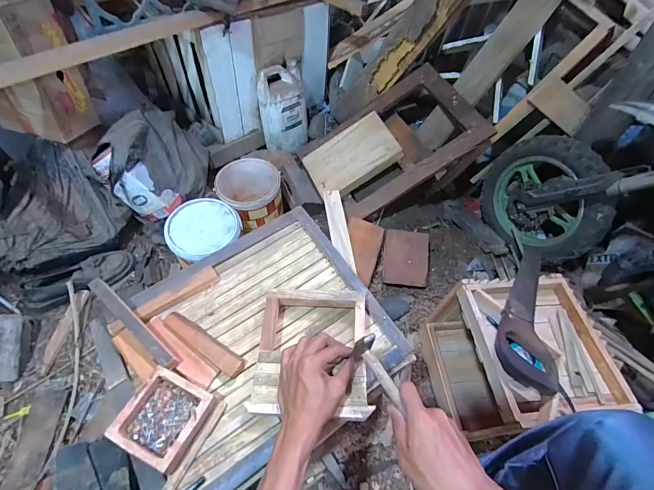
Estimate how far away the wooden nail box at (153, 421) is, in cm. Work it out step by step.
Edge pixels: (183, 378), (135, 457)
Real span ~ 12.2 cm
Span in pixels = sqrt((183 - 135)**2 + (457 - 378)**2) = 92 px
Focal length ~ 330 px
Depth = focal length * real span / span in pixels = 330 * 12.2 / 92 = 43.8 cm
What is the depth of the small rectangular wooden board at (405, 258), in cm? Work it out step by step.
Edge pixels: (405, 230), (405, 285)
Real span ~ 15.9 cm
Span in pixels = 285 - 230 = 55 px
Depth = focal length * real span / span in pixels = 330 * 15.9 / 55 = 95.4 cm
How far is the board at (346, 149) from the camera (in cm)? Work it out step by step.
Edge pixels: (313, 183), (391, 133)
Real span ~ 30.1 cm
Span in pixels = sqrt((391 - 313)**2 + (183 - 133)**2) = 93 px
Depth = focal length * real span / span in pixels = 330 * 30.1 / 93 = 106.8 cm
